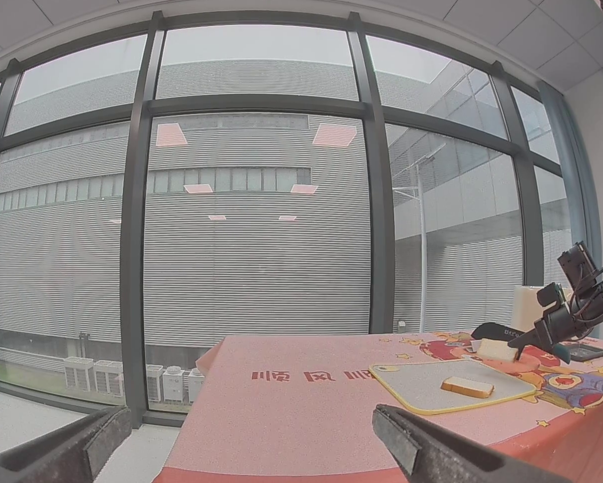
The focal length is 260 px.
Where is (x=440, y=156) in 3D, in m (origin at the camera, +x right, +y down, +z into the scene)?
(1.002, -0.617, 1.802)

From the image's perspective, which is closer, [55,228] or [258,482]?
[258,482]

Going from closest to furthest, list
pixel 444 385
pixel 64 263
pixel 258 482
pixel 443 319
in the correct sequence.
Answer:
pixel 258 482
pixel 444 385
pixel 64 263
pixel 443 319

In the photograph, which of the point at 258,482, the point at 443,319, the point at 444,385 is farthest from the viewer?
the point at 443,319

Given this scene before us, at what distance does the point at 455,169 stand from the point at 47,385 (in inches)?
128.51

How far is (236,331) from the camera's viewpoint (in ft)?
4.623

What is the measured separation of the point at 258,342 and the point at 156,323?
3.384ft

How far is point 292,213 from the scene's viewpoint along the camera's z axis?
1.566 m

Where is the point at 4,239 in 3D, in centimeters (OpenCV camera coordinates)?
(-211.0, -12.2, 113.5)

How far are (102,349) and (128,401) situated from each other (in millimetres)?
379

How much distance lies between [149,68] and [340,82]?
4.237 feet

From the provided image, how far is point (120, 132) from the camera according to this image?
55.06 inches

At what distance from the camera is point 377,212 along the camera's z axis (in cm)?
157.3

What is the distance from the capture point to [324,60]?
175.7cm

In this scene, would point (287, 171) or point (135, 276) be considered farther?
point (287, 171)

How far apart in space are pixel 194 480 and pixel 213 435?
0.255 ft

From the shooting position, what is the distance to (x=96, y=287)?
124.6cm

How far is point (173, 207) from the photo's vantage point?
1433 millimetres

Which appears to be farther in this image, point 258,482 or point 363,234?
point 363,234

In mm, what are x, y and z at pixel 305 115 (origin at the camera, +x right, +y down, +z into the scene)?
(53, -819, 1669)

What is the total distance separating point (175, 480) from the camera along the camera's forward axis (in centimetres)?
13.3

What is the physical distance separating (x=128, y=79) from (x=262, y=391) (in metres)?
2.073

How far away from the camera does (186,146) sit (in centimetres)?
149.6
